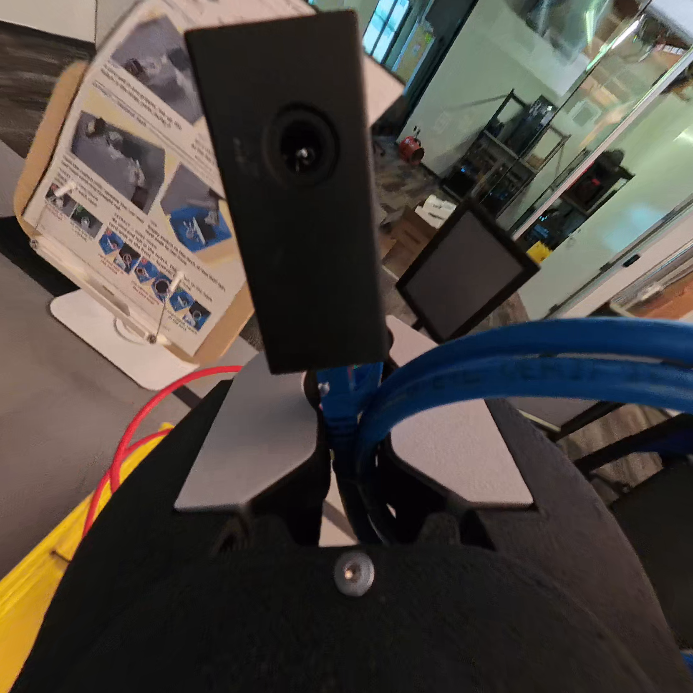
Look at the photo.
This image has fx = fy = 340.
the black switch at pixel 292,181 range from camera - 4.9 cm
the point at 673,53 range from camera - 275.2 cm
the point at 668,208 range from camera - 299.8 cm
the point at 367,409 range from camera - 8.0 cm
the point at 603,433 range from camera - 303.7 cm
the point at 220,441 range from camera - 7.8 cm
